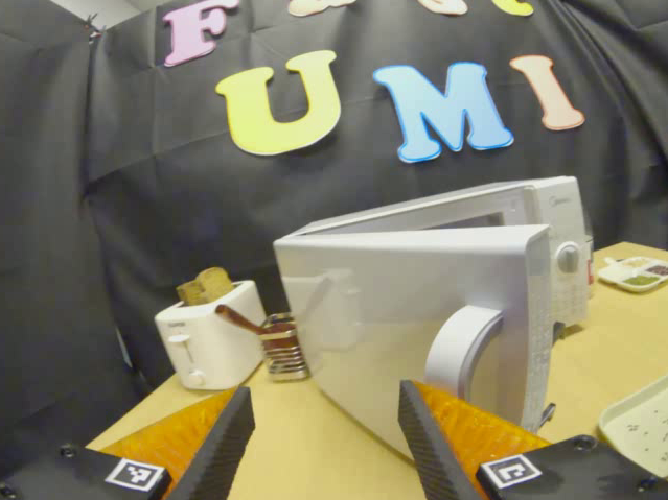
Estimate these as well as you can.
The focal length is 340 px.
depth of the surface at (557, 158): 31.7 in
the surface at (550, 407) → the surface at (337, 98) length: 35.4 in
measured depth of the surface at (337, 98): 32.6 in
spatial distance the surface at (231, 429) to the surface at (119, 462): 2.1 in
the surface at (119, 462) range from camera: 2.6 in
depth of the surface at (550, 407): 10.9 in
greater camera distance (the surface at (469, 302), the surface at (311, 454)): The surface at (311, 454)
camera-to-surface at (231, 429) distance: 4.4 in
